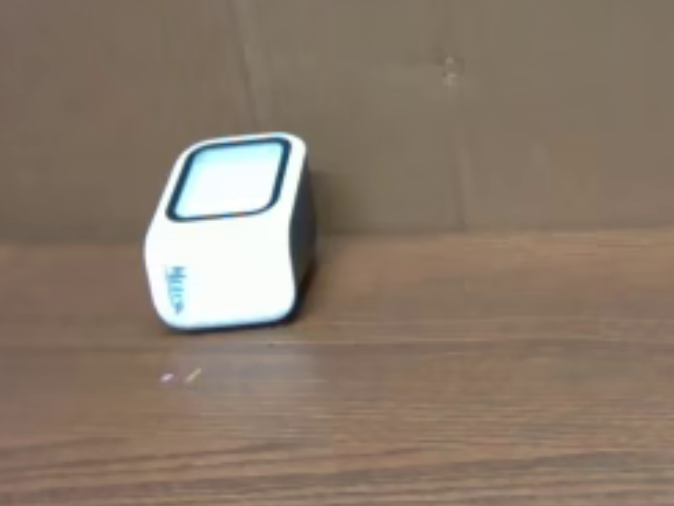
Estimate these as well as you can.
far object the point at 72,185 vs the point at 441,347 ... The point at 72,185
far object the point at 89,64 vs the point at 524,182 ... The point at 89,64
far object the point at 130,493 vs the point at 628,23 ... The point at 628,23
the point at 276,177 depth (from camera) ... 23.1 inches
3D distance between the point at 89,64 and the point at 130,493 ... 15.1 inches
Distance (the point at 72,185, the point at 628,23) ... 18.1 inches
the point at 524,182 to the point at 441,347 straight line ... 6.7 inches
